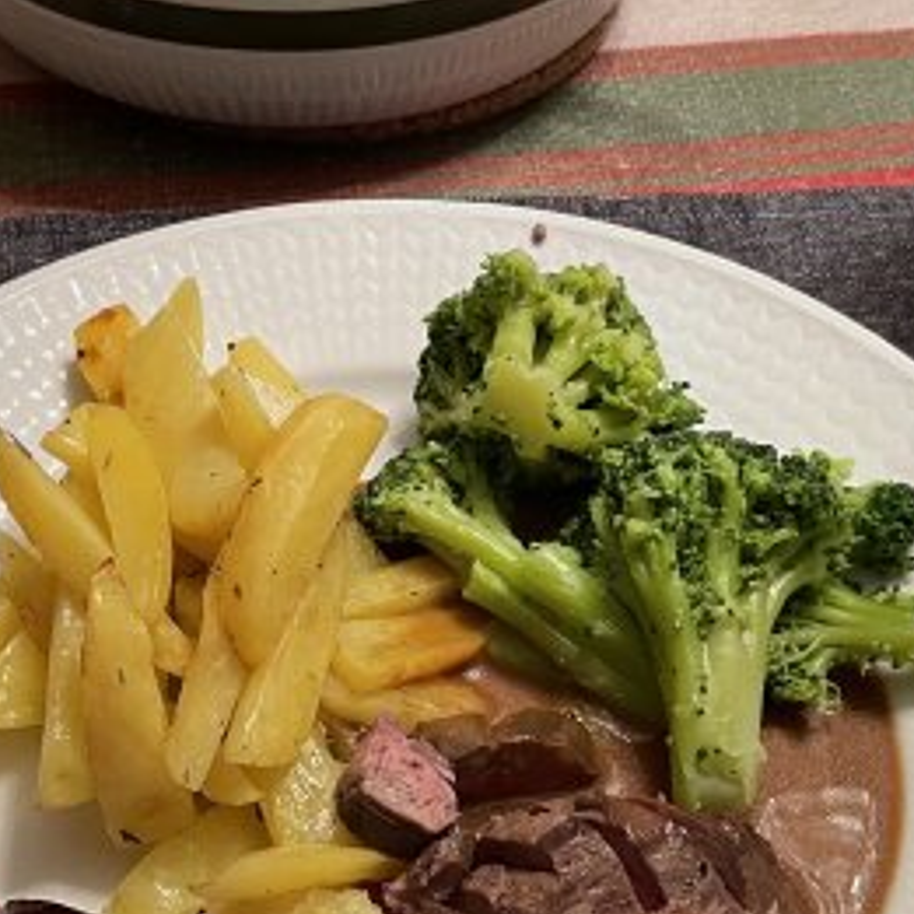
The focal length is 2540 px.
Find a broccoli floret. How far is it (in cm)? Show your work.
Pixel: (712, 583)
Opposite edges: (712, 807), (716, 432)
Apparent size = sqrt((716 - 712)^2 + (807 - 432)^2) = 375 px
Real size ≈ 6.8 cm
Distance from the camera = focal length * real size / apparent size = 2540 * 6.8 / 375 = 46.1 cm
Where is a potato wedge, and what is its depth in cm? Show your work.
Pixel: (127, 719)
Opposite edges: (103, 565), (145, 845)
Apparent size = sqrt((145 - 103)^2 + (845 - 565)^2) = 283 px
Real size ≈ 4.8 cm
Distance from the camera = focal length * real size / apparent size = 2540 * 4.8 / 283 = 43.1 cm
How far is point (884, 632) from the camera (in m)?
0.462
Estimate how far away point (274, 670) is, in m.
0.443
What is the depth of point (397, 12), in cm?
55.8
